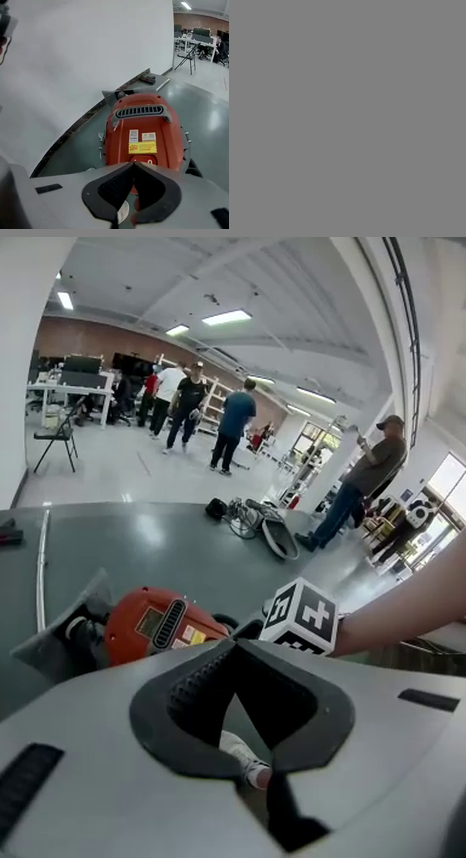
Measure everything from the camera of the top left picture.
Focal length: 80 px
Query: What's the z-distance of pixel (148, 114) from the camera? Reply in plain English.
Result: The camera sees pixel (148, 114) at a depth of 15.7 cm.
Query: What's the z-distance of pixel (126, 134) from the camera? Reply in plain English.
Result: The camera sees pixel (126, 134) at a depth of 19.1 cm.
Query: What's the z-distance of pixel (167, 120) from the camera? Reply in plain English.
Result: The camera sees pixel (167, 120) at a depth of 15.9 cm.
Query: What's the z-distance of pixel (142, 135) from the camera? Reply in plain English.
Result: The camera sees pixel (142, 135) at a depth of 17.2 cm.
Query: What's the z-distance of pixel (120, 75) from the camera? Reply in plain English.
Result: The camera sees pixel (120, 75) at a depth of 99.2 cm.
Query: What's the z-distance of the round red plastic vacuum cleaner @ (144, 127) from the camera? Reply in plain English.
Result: The camera sees the round red plastic vacuum cleaner @ (144, 127) at a depth of 18.1 cm.
